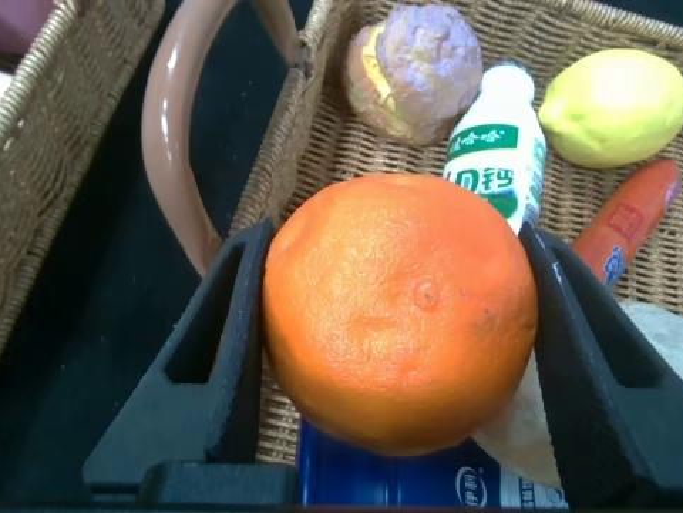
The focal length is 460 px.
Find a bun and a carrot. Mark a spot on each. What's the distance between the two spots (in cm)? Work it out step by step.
Bun: pixel (416, 64), depth ≈ 23.8 cm
Carrot: pixel (626, 221), depth ≈ 25.4 cm
Difference in the image plane ≈ 14.3 cm
Depth difference = 25.4 - 23.8 = 1.6 cm
Distance = √(difference in the image plane² + depth difference²) = √(14.3² + 1.6²) = 14.4 cm
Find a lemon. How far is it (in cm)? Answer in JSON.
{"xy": [615, 104], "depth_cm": 24.4}
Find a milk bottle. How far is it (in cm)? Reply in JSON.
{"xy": [494, 143], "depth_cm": 23.0}
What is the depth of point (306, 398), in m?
0.10
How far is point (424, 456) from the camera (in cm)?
16.2
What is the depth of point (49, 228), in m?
0.23
